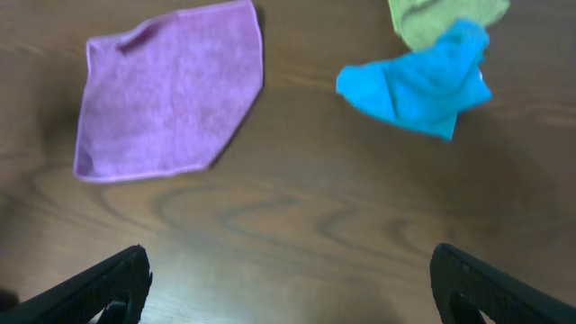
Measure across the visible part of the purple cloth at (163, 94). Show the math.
Physical size ≈ 30.0 cm
Opposite edges: (81, 108), (262, 78)
Size in the image = √((262 − 81)² + (108 − 78)²) = 183 px
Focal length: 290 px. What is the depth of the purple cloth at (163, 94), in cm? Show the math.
Depth = focal length × physical size ÷ size in the image = 290 × 30.0 ÷ 183 = 47.5 cm
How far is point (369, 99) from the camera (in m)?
0.41
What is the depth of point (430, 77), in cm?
43.1
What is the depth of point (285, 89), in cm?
47.1
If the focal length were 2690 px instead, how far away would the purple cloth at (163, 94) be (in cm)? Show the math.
Depth = focal length × physical size ÷ size in the image = 2690 × 30.0 ÷ 183 = 441.0 cm
